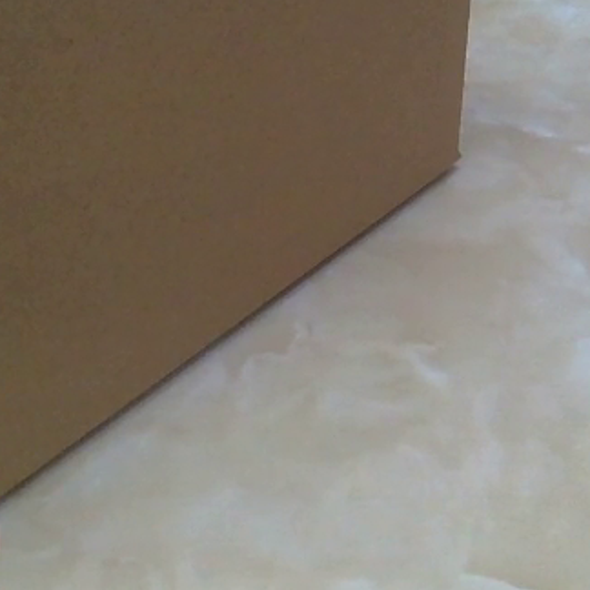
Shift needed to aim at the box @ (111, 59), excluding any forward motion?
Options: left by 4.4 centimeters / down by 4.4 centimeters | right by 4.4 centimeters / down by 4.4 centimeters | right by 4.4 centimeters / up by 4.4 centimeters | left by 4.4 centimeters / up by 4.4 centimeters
left by 4.4 centimeters / up by 4.4 centimeters
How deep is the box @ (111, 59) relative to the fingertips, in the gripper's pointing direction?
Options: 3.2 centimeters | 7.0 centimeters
7.0 centimeters
